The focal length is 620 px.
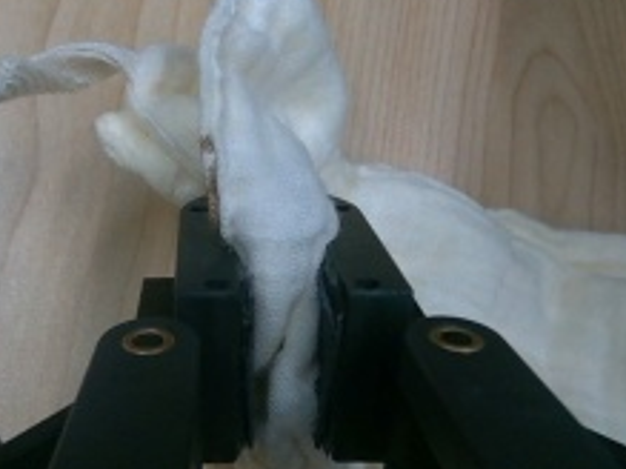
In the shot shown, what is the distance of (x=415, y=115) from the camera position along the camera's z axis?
14.6 centimetres

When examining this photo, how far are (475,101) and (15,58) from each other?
0.102 meters

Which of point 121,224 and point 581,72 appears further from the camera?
point 581,72

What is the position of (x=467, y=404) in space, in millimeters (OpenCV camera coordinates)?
(15, 17, 65)

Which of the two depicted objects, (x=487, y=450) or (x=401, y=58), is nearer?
(x=487, y=450)

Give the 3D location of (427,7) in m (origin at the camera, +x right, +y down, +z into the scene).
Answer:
(0.027, -0.056, 0.160)

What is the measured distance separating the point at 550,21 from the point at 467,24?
22 millimetres

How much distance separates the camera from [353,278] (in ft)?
0.272

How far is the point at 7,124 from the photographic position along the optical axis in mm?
123

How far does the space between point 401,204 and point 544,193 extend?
46 millimetres

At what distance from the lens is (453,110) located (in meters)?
0.149

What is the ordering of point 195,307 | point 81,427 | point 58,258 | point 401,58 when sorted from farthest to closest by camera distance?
point 401,58
point 58,258
point 195,307
point 81,427

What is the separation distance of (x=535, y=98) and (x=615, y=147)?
21 millimetres

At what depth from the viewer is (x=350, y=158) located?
128 millimetres

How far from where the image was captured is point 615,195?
0.492 ft

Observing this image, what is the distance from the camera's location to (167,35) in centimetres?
14.0

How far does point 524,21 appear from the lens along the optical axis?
0.165 meters

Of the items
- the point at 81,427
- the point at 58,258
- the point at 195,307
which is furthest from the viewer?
the point at 58,258

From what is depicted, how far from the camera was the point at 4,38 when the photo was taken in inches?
5.13

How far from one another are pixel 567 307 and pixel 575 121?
0.190 feet

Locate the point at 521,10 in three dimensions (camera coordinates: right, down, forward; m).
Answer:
(0.051, -0.056, 0.167)

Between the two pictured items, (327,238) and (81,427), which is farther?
(327,238)

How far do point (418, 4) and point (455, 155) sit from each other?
0.043 metres
